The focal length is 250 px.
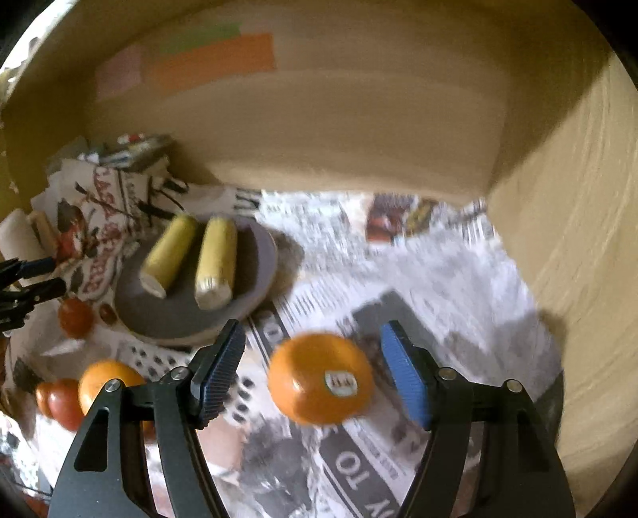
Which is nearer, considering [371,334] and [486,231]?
[371,334]

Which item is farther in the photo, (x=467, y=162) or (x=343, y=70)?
(x=467, y=162)

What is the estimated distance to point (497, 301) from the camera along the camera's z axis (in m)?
0.22

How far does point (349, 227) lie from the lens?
331 mm

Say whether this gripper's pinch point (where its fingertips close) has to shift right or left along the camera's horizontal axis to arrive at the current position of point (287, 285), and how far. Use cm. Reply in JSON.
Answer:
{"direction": "left", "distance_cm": 2.6}

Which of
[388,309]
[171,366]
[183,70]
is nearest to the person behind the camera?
[171,366]

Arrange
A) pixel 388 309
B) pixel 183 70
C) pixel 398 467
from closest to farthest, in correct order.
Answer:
pixel 398 467
pixel 388 309
pixel 183 70

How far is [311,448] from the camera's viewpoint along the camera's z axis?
12.9 cm

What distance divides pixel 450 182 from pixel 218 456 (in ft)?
1.31

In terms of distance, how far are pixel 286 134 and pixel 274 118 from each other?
2.9cm

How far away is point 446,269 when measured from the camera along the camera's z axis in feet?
0.87

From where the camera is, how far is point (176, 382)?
0.07 m

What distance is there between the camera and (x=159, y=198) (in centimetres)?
30.1

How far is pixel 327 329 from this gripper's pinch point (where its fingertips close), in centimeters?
8.1

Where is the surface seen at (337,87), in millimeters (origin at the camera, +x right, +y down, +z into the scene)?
(32, -219, 248)

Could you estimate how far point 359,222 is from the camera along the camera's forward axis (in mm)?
339

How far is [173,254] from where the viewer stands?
0.23m

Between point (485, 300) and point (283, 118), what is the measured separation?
0.34 metres

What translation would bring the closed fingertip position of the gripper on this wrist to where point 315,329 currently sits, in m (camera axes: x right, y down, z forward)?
(0.002, 0.020, 0.077)

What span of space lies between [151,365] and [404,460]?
0.21 meters

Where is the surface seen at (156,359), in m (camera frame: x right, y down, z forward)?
(-0.139, 0.085, 0.176)

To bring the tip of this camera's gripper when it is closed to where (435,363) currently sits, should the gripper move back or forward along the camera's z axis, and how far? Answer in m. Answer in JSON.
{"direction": "back", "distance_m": 0.050}

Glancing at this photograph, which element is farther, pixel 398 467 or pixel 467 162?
pixel 467 162

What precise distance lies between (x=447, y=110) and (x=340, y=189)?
7.59 inches

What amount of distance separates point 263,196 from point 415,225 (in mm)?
234

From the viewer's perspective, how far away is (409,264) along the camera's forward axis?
27.4 centimetres

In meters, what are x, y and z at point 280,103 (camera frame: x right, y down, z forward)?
(-0.042, -0.211, 0.274)
